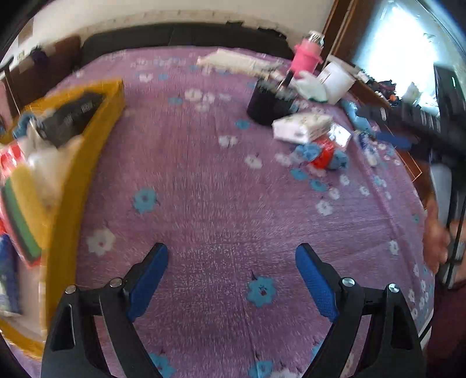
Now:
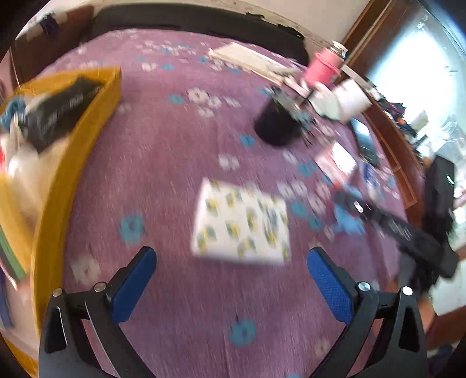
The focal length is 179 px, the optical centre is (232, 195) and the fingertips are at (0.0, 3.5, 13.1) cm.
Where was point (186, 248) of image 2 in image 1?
[197, 212]
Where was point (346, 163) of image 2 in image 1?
[340, 136]
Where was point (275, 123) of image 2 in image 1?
[265, 105]
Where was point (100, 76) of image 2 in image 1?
[104, 87]
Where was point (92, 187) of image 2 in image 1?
[107, 173]
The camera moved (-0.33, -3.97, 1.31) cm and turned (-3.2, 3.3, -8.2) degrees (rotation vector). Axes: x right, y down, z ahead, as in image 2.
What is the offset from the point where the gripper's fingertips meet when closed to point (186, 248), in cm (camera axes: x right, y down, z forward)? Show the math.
Match in image 1: (197, 212)
Lens distortion: small
With the camera's turn undone = (197, 212) rotated by (3.2, -3.3, 8.2) degrees = (185, 196)
Disparity in y = 196 − 248 = -52 px
Pixels from centre = 196 − 195 = 1 px
Depth = (focal length × move down − pixels from centre × move ahead) / disparity = (179 × (-3.97) − 1 × 1.31) / (-52) = (-710.63 − 1.31) / (-52) = -711.94 / (-52) = 13.7 cm
Right of the camera ≈ -3.7 cm
Down from the camera ≈ 4.3 cm
Offset = (right, down, depth) − fingertips = (-3.7, 4.3, 13.7) − (0.0, 3.5, 13.1) = (-3.7, 0.8, 0.6) cm
Is that point where the fingertips would close? maybe
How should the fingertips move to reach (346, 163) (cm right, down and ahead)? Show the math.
Match in image 1: (340, 136)
Lens distortion: too large to triangulate
Depth by eye ≈ 23.4 cm
Right of the camera ≈ 17.7 cm
Down from the camera ≈ -5.0 cm
Offset = (right, down, depth) − fingertips = (17.7, -5.0, 23.4) − (0.0, 3.5, 13.1) = (17.7, -8.5, 10.3) cm
Is that point where the fingertips would close? no
